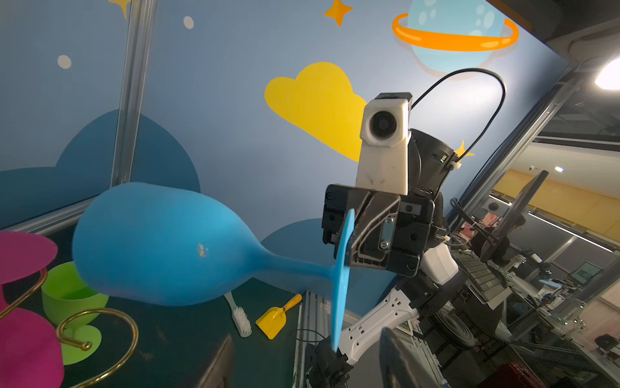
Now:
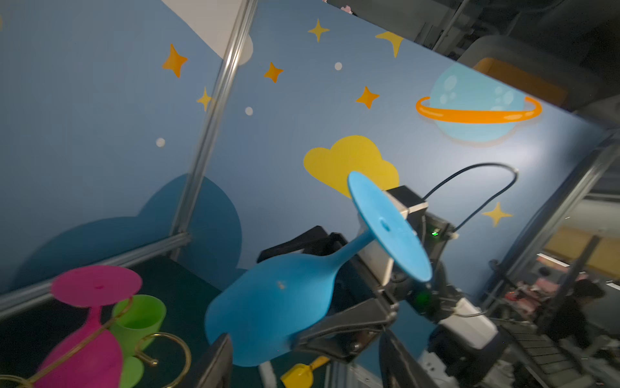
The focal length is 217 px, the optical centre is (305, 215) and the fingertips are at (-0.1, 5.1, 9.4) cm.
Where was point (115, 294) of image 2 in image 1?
[20, 268]
